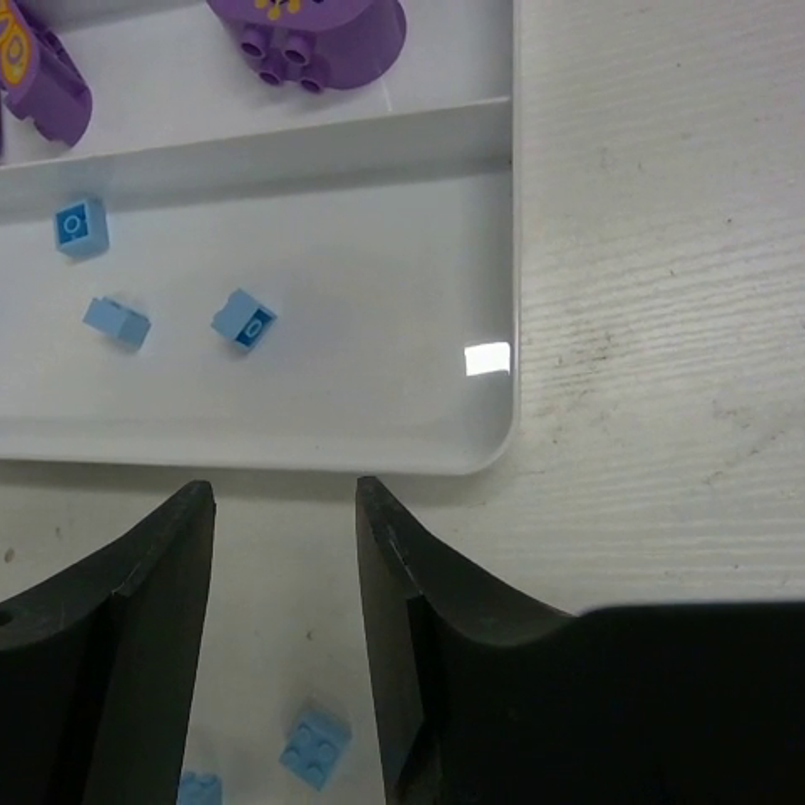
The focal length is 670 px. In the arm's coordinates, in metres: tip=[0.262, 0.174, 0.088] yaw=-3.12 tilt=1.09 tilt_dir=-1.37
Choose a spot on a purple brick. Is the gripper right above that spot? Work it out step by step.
Purple brick: at (316, 42)
Going straight down, the gripper lands at: (363, 502)
Gap right in the image ≈ -0.001 m
Gap up in the image ≈ 0.140 m
Image right, in the arm's axes = (cos(yaw), sin(yaw)) = (cos(-3.12), sin(-3.12)) = (-1.000, -0.022)
Image up, in the arm's axes = (-sin(yaw), cos(yaw)) = (0.022, -1.000)
Move = gap right * image right + gap up * image up = -0.001 * (-1.000, -0.022) + 0.140 * (0.022, -1.000) = (0.004, -0.140) m
Goal = tip + move = (0.262, 0.174) + (0.004, -0.140) = (0.266, 0.034) m
Distance to move = sqrt(0.004^2 + (-0.140)^2) = 0.140 m
Lined up (within 0.02 m)? 0.140 >= 0.02, so no
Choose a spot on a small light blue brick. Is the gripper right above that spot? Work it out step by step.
Small light blue brick: at (81, 230)
Going straight down, the gripper lands at: (363, 502)
Gap right in the image ≈ -0.100 m
Gap up in the image ≈ 0.101 m
Image right, in the arm's axes = (cos(yaw), sin(yaw)) = (cos(-3.12), sin(-3.12)) = (-1.000, -0.022)
Image up, in the arm's axes = (-sin(yaw), cos(yaw)) = (0.022, -1.000)
Move = gap right * image right + gap up * image up = -0.100 * (-1.000, -0.022) + 0.101 * (0.022, -1.000) = (0.102, -0.099) m
Goal = tip + move = (0.262, 0.174) + (0.102, -0.099) = (0.364, 0.075) m
Distance to move = sqrt(0.102^2 + (-0.099)^2) = 0.142 m
Lined up (within 0.02 m)? 0.142 >= 0.02, so no
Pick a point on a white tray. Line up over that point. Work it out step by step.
White tray: at (358, 208)
Going straight down, the gripper lands at: (363, 502)
Gap right in the image ≈ 0.003 m
Gap up in the image ≈ 0.097 m
Image right, in the arm's axes = (cos(yaw), sin(yaw)) = (cos(-3.12), sin(-3.12)) = (-1.000, -0.022)
Image up, in the arm's axes = (-sin(yaw), cos(yaw)) = (0.022, -1.000)
Move = gap right * image right + gap up * image up = 0.003 * (-1.000, -0.022) + 0.097 * (0.022, -1.000) = (-0.001, -0.097) m
Goal = tip + move = (0.262, 0.174) + (-0.001, -0.097) = (0.261, 0.077) m
Distance to move = sqrt((-0.001)^2 + (-0.097)^2) = 0.097 m
Lined up to begin with (within 0.02 m)? 0.097 >= 0.02, so no
